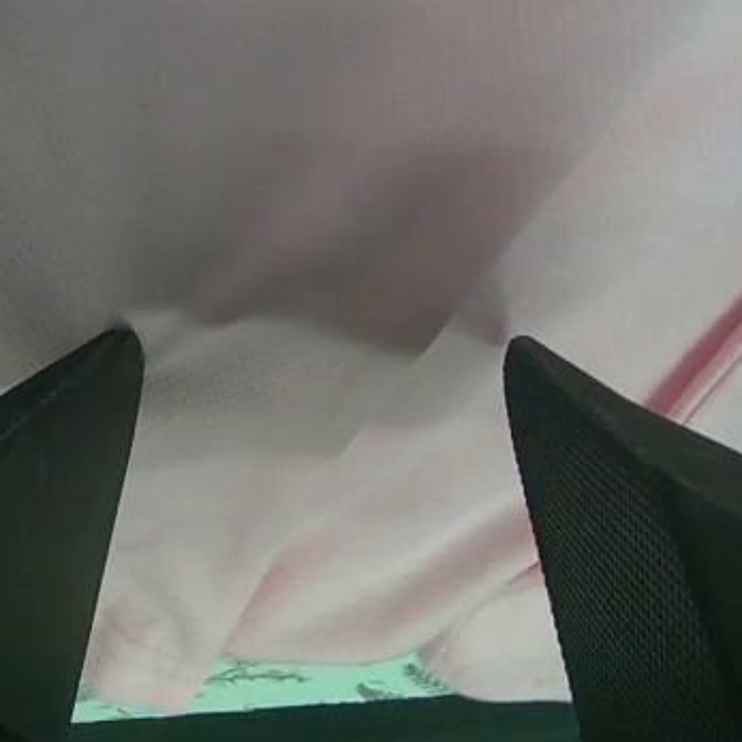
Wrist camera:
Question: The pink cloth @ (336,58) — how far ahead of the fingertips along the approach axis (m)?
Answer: 0.012 m

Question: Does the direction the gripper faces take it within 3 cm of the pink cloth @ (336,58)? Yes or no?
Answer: no

